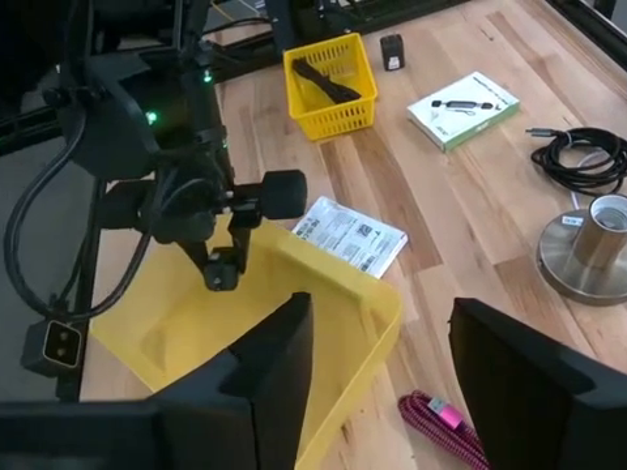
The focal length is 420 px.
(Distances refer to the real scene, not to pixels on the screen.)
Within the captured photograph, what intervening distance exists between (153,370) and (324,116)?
1.165 ft

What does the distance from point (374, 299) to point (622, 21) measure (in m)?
2.188

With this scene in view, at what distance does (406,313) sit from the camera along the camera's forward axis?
0.417m

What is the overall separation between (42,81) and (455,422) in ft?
9.979

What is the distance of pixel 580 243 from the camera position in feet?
1.209

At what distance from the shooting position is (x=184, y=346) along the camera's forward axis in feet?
1.516

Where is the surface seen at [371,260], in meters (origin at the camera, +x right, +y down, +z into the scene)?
(0.062, 0.027, 0.444)

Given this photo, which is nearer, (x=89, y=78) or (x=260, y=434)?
(x=260, y=434)

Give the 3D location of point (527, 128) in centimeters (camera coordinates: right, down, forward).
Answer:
(26.6, -13.3, 50.7)

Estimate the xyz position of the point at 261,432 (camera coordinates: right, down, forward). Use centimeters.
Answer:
(-0.8, 3.0, 6.4)

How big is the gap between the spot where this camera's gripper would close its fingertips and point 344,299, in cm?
33.8

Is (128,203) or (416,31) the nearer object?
(128,203)

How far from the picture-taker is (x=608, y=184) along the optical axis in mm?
417

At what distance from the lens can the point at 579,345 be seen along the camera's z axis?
357mm

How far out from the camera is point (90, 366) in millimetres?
477

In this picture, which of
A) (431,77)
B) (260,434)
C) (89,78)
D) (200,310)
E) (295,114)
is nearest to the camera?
(260,434)

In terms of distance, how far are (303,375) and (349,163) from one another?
1.568ft

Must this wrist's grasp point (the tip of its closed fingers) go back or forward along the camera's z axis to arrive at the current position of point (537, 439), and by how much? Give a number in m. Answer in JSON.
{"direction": "back", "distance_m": 0.045}

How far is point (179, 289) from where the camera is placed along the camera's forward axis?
1.628 ft

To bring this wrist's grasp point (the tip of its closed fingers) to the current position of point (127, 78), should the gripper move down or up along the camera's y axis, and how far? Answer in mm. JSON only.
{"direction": "up", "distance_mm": 120}

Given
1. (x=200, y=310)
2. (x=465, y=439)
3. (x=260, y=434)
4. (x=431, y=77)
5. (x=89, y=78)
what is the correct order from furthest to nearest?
(x=431, y=77)
(x=200, y=310)
(x=465, y=439)
(x=89, y=78)
(x=260, y=434)

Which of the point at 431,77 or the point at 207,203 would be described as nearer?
the point at 207,203

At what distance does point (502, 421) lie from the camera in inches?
2.92

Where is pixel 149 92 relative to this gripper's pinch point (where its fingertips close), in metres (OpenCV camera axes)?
(-0.129, -0.115, 0.186)

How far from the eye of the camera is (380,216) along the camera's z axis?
1.612 ft

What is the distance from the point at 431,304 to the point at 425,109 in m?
0.272
